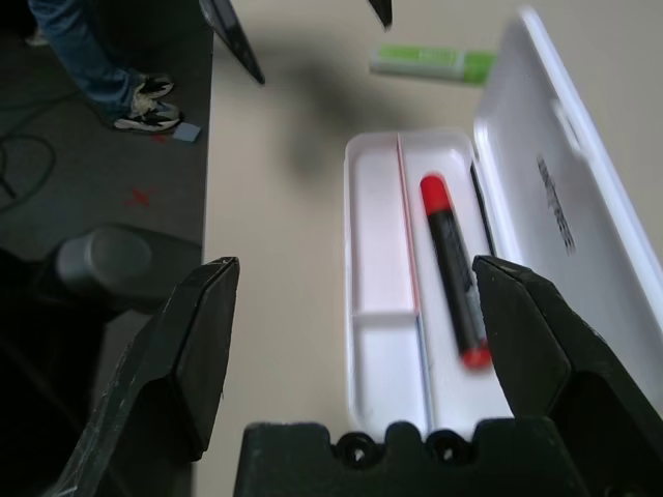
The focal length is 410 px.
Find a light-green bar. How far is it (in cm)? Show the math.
Location: (433, 61)
Opposite edges: (431, 79), (433, 48)
Size in the image = √((433 − 431)² + (79 − 48)²) = 31 px
Actual size ≈ 2.7 cm
Depth = focal length × actual size / size in the image = 410 × 2.7 / 31 = 35.7 cm
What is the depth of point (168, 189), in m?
1.266
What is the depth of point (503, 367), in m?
0.101
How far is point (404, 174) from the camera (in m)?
0.272
